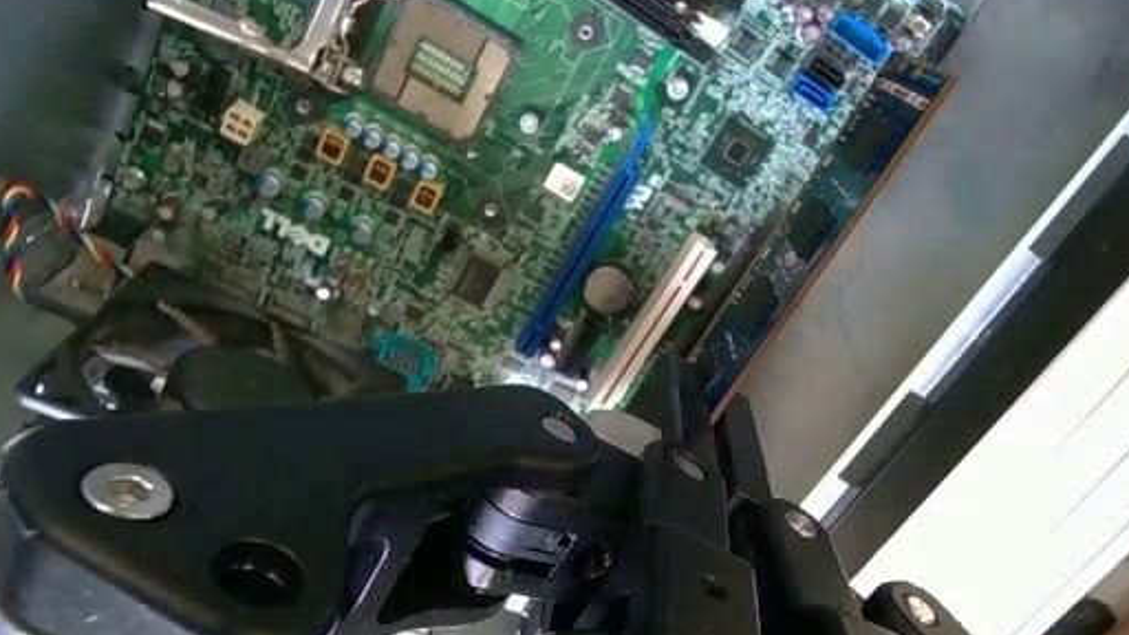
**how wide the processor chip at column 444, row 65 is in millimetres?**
Approx. 41 mm

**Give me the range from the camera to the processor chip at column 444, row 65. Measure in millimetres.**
Approx. 313 mm

